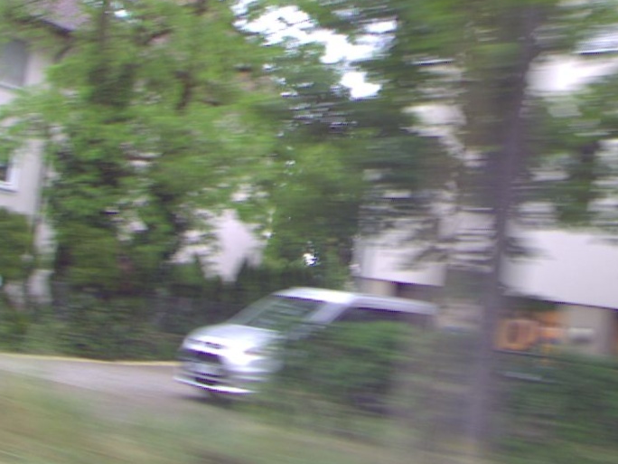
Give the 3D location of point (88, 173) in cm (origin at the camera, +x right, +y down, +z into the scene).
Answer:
(-461, -116, 1937)

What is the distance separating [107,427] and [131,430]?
24 cm

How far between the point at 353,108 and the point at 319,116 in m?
0.42

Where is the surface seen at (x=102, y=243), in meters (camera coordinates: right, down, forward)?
(-3.90, 0.25, 17.48)

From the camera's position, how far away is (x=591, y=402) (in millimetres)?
8487

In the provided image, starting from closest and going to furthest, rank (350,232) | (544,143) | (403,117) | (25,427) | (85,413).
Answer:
(25,427), (85,413), (544,143), (350,232), (403,117)

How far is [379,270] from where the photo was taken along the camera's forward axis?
59.8 feet

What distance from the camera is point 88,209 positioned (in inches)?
739

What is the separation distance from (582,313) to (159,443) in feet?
31.4

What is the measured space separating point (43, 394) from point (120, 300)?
34.0ft

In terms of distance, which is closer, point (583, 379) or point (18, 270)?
point (583, 379)

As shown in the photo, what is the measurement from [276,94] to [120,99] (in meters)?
9.80

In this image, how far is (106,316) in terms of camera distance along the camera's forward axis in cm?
1759

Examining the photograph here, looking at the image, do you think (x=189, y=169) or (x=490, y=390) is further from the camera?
(x=189, y=169)

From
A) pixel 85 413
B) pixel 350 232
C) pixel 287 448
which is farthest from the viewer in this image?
pixel 350 232

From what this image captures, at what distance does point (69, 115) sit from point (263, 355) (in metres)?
7.92

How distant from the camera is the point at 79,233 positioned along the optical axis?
17.3 m

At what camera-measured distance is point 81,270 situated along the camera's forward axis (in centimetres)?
1718

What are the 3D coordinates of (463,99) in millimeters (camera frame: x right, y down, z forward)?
(997, -818, 5764)

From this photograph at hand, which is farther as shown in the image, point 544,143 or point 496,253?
point 544,143

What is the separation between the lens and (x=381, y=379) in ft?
33.0

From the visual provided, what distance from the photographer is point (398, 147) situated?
10468 millimetres

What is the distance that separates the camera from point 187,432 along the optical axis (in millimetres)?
6649
